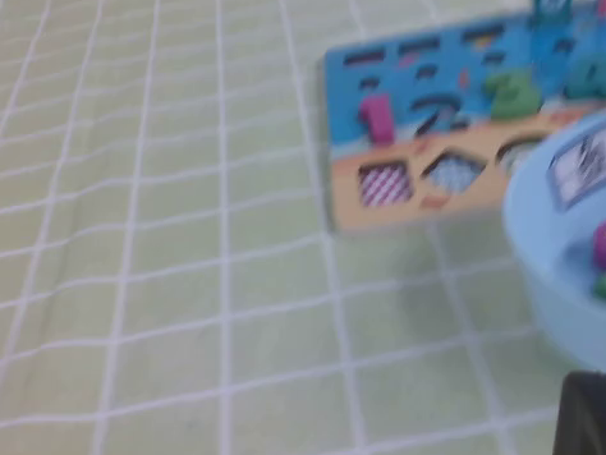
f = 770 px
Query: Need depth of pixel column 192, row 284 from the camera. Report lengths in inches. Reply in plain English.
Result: Its depth is about 13.7 inches.
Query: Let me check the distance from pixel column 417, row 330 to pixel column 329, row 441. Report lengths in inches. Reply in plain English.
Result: Looks like 2.7 inches.
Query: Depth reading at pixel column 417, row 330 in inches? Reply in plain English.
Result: Estimated at 12.4 inches.
